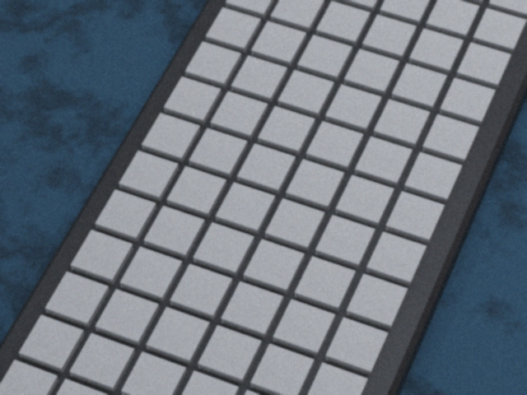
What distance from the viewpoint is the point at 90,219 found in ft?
1.896

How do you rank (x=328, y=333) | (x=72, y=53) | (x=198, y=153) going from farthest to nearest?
(x=72, y=53), (x=198, y=153), (x=328, y=333)

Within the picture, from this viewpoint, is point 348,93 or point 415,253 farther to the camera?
point 348,93

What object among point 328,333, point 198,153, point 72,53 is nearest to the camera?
point 328,333

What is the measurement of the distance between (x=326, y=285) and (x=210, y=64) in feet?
0.356

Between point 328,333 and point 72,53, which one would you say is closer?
point 328,333

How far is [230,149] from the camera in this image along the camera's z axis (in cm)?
59.1

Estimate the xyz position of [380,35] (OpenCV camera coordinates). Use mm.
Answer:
(45, -62, 622)

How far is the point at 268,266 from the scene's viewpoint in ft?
1.841

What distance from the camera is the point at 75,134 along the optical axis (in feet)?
2.029

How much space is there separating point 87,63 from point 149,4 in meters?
0.039

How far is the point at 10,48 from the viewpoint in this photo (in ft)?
2.116

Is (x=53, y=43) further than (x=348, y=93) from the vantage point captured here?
Yes

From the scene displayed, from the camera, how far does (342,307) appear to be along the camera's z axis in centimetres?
55.4

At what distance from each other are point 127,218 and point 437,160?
0.373 feet

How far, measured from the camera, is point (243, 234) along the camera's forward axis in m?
0.569

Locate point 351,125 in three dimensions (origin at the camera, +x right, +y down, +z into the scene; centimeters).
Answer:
(3.2, -2.6, 59.8)

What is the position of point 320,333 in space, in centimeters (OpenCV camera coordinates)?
(1.9, 4.6, 54.5)

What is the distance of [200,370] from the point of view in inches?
21.28

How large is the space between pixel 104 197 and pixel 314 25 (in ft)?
0.368

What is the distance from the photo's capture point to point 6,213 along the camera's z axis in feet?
1.960

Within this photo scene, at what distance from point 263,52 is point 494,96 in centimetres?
8.9

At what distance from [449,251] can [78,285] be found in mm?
129
